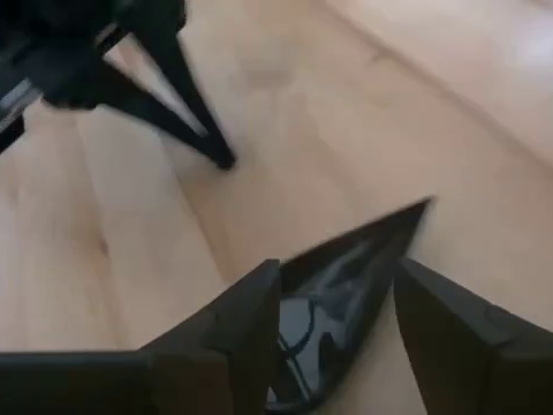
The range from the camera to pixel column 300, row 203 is 17.1 cm.
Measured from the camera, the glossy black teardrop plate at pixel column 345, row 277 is 13.9 cm away.
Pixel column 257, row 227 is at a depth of 17.1 cm.
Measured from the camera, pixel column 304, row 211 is 16.8 cm away.
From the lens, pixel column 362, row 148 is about 17.6 cm away.
